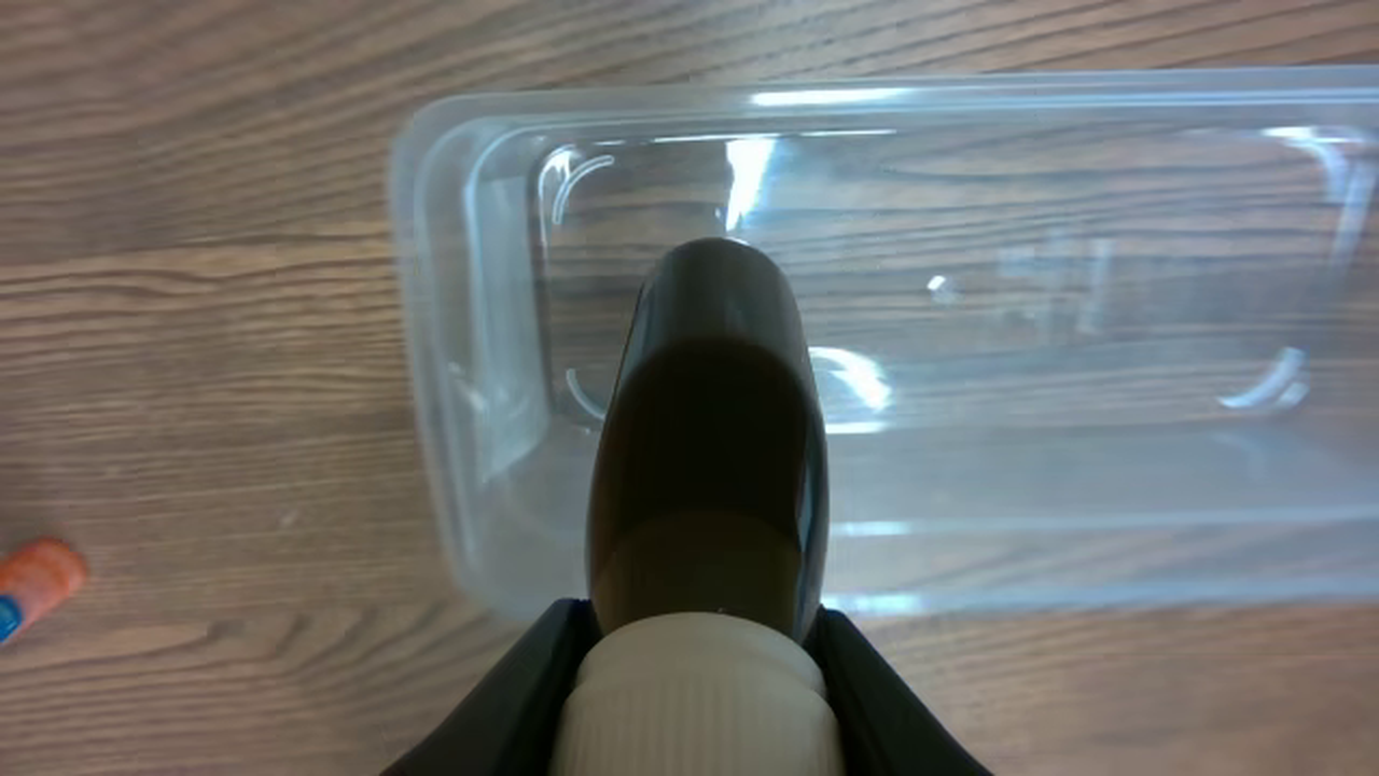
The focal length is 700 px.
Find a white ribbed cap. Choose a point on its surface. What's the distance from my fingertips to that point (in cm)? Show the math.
Where the fingertips would meet: pixel (685, 638), depth: about 9.5 cm
White ribbed cap: pixel (697, 701), depth: about 6.6 cm
Ahead = object depth - fingertip depth = 6.6 - 9.5 = -2.9 cm
Right of the fingertips: about 0.1 cm
Down from the fingertips: about -0.4 cm
Total distance = sqrt(ahead^2 + right^2 + down^2) = sqrt((-2.9)^2 + 0.1^2 + (-0.4)^2) = 2.9 cm
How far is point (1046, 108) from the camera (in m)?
0.24
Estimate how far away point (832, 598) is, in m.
0.31
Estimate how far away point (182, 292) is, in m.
0.26
